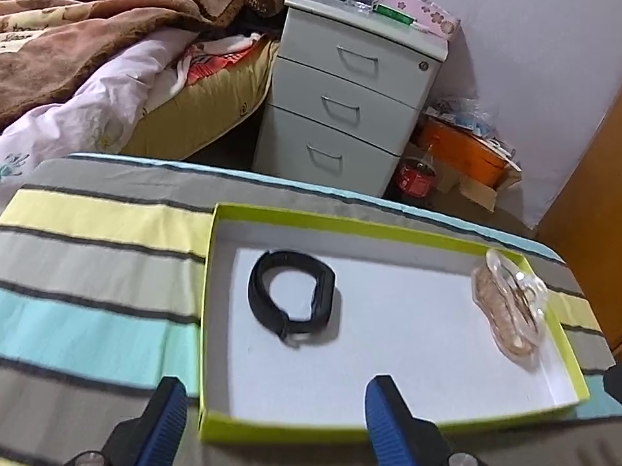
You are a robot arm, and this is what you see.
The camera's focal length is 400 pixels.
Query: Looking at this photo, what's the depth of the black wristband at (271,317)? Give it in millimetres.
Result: 233 mm
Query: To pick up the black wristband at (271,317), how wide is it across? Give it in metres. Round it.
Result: 0.05 m
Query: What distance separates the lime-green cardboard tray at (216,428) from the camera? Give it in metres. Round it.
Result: 0.17 m
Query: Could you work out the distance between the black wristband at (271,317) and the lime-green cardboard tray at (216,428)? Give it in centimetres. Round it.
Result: 8 cm
